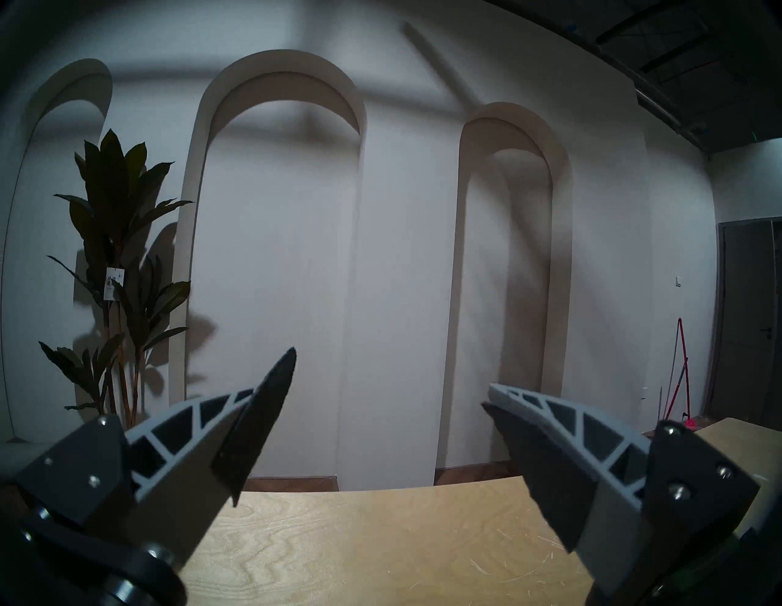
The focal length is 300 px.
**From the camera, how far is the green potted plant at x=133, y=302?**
Estimated at 1.064 m.

